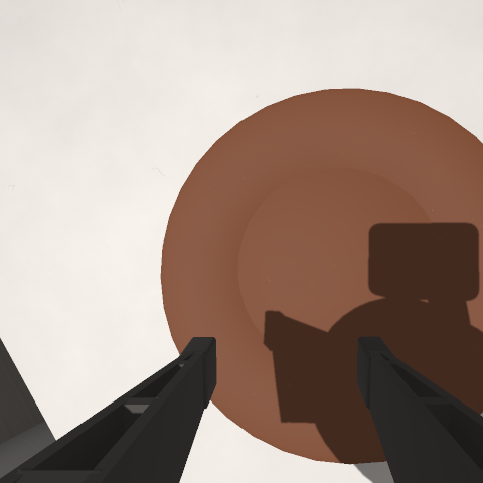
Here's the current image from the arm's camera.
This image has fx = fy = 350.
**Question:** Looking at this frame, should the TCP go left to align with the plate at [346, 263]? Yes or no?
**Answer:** no

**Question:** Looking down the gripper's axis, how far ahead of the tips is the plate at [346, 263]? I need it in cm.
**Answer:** I'd say 9.4 cm.

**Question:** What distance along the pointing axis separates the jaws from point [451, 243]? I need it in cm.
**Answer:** Close to 8.6 cm.

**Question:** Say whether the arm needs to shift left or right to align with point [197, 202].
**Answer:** Confirmed: left.

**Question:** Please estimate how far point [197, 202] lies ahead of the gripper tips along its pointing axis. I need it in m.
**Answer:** Something like 0.105 m.

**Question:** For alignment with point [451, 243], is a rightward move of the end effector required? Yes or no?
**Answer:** yes

